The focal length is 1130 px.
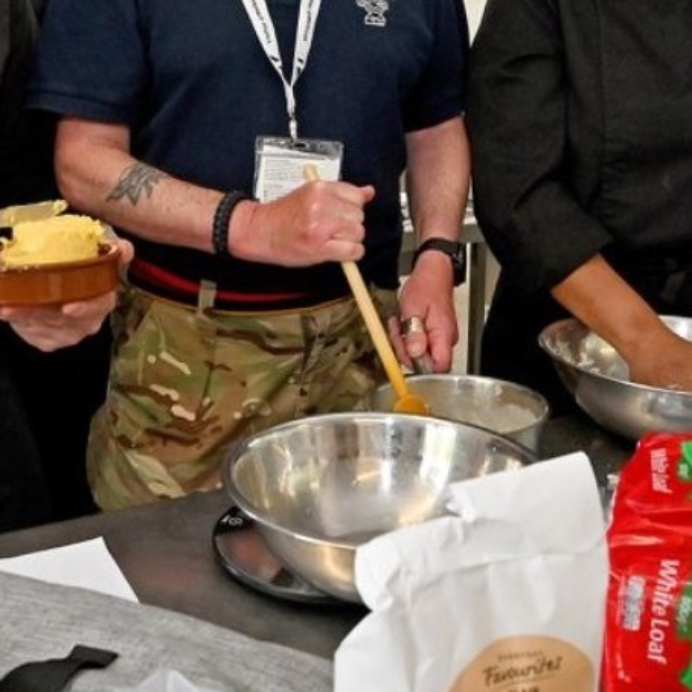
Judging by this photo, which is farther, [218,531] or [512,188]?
[512,188]

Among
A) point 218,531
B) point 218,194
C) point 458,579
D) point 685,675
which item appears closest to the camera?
point 458,579

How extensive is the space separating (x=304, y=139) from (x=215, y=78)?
158 millimetres

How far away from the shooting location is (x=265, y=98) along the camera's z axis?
1.64m

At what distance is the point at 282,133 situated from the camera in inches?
65.4

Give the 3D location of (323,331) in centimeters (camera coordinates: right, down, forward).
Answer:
(-4, -2, 174)

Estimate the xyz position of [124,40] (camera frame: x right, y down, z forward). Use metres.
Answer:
(-0.32, -0.44, 1.58)

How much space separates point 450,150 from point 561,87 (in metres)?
0.20

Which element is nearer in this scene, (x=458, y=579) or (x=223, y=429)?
(x=458, y=579)

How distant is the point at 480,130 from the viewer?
5.85 feet

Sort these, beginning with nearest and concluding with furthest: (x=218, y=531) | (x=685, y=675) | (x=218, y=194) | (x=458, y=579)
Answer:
(x=458, y=579)
(x=685, y=675)
(x=218, y=531)
(x=218, y=194)

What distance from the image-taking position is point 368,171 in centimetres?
175

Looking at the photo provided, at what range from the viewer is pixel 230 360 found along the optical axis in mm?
1687

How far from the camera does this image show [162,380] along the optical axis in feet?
5.54

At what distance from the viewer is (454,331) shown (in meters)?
1.63

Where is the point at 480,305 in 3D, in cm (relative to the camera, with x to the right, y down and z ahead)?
(42, -14, 373)

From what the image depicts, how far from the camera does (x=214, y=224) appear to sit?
1507 mm

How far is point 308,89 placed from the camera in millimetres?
1669

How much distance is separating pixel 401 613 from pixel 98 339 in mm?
1571

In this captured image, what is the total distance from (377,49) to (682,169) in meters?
0.48

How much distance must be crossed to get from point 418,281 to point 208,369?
0.33m

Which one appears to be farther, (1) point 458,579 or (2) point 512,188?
(2) point 512,188

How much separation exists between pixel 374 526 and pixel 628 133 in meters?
0.86
